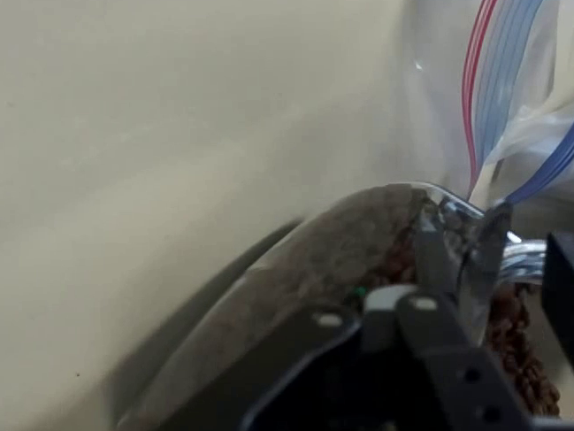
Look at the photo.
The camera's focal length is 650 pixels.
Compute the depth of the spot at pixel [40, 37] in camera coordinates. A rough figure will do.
about 19 centimetres

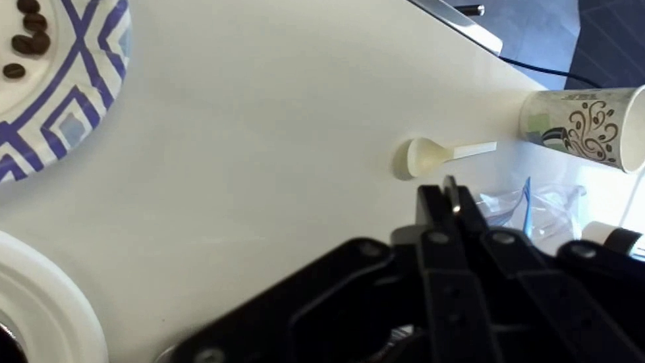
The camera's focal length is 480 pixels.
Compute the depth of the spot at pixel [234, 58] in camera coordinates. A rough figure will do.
about 31 centimetres

